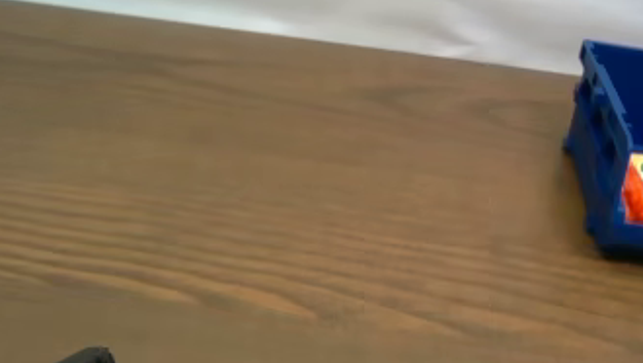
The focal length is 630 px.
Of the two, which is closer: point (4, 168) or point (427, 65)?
point (4, 168)

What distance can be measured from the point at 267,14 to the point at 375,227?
0.300m

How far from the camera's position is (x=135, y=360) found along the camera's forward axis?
30.6 cm

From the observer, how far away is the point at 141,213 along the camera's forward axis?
0.394 meters

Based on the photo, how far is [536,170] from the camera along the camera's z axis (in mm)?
448

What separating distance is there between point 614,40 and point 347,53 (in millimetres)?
249

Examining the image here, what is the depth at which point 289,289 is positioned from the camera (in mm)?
344

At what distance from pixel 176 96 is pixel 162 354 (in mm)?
256

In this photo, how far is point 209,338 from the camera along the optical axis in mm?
316

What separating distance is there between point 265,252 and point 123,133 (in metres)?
0.163

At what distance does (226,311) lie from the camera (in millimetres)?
331

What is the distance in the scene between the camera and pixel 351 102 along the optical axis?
52.0 cm

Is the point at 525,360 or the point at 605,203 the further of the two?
the point at 605,203

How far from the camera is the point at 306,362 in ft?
1.000

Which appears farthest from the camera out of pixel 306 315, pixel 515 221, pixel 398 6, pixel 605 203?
pixel 398 6

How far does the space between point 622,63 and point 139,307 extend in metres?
0.357

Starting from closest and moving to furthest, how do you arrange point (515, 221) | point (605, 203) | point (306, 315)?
point (306, 315)
point (605, 203)
point (515, 221)

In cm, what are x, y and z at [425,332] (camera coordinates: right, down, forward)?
(5.4, 7.7, 32.0)

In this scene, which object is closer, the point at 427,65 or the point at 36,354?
the point at 36,354

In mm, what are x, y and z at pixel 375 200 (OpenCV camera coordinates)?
(36, 12, 412)

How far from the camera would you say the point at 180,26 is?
2.076 ft

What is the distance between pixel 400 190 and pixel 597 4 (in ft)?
0.900

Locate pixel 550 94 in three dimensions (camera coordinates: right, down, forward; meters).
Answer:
(0.210, -0.079, 0.553)
